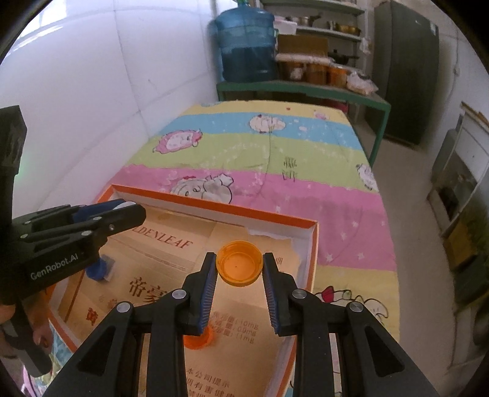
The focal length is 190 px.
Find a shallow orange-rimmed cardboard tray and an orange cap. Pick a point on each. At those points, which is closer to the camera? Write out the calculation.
Shallow orange-rimmed cardboard tray: pixel (152, 258), depth ≈ 19.1 cm
Orange cap: pixel (238, 261), depth ≈ 12.0 cm
Comparison: 12.0 < 19.1
Closer to the camera: orange cap
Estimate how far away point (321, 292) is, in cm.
15.9
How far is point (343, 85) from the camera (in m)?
0.63
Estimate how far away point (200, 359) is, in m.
0.12
